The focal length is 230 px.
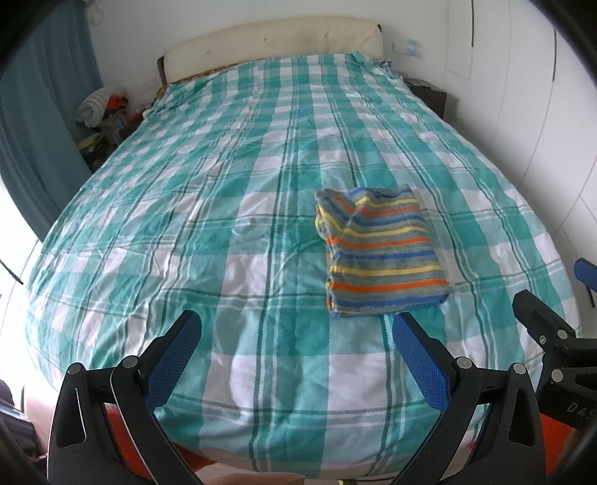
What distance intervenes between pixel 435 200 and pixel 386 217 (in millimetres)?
154

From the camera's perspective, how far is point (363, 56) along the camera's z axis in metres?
1.048

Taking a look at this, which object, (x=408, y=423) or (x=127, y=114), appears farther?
(x=127, y=114)

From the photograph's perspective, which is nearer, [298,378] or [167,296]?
[298,378]

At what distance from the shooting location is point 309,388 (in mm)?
243

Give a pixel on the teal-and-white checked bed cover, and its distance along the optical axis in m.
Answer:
(224, 209), 0.458 m

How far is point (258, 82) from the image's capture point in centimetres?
108.3

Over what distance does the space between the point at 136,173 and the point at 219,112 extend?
517mm

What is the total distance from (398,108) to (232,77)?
98.2 centimetres

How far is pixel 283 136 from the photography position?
661mm

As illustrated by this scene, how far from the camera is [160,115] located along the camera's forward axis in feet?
3.735

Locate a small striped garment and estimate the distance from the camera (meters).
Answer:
(381, 254), 0.329 meters

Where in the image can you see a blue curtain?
(41, 123)

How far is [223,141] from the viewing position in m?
0.700

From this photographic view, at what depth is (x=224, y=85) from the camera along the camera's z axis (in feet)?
3.583

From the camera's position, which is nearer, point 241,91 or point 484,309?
point 484,309

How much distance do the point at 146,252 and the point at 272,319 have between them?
0.307m

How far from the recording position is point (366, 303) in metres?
0.292

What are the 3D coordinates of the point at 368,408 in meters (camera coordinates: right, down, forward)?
(0.088, 0.194, 0.216)

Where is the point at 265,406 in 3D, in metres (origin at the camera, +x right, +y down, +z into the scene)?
(-0.037, 0.198, 0.234)
